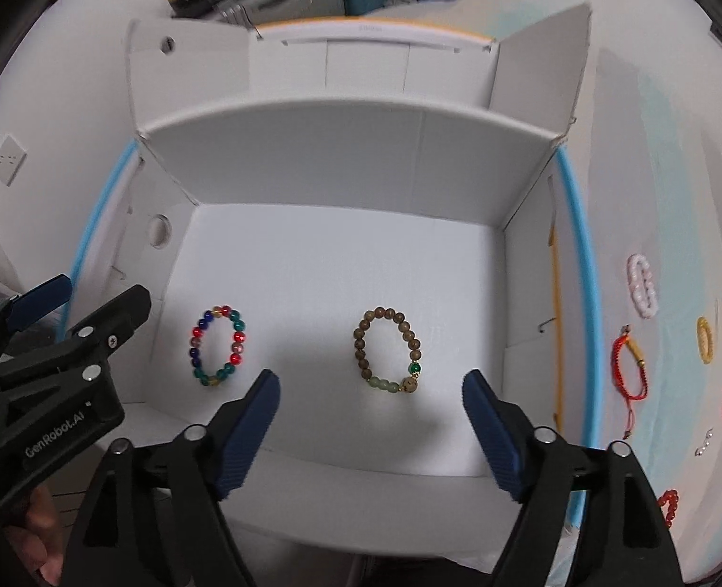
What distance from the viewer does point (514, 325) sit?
205 mm

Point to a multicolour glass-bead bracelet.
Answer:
(219, 345)

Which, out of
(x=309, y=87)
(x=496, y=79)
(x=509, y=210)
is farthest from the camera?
(x=309, y=87)

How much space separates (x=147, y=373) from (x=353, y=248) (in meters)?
0.240

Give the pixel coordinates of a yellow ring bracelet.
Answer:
(705,338)

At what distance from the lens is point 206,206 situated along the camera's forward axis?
0.921 ft

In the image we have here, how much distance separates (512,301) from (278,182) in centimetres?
22.5

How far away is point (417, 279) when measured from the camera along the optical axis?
239mm

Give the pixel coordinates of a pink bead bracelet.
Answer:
(643, 284)

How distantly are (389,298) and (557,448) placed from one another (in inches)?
7.28

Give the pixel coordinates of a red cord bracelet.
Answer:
(628, 366)

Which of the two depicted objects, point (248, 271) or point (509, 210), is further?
point (248, 271)

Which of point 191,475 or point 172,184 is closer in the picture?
point 191,475

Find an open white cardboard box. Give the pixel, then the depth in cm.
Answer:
[347, 167], 21.3 cm

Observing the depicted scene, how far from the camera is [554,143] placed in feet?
0.467

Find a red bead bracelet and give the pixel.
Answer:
(668, 506)

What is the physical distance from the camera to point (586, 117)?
13.10 inches

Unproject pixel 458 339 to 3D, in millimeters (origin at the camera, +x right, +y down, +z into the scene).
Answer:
(77, 36, 222)

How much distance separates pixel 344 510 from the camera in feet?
0.397

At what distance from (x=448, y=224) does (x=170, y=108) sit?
0.298 m

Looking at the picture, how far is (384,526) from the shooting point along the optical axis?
106 millimetres

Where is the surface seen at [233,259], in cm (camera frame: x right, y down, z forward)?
(-12.1, -3.3, 25.7)

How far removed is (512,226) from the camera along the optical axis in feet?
0.747
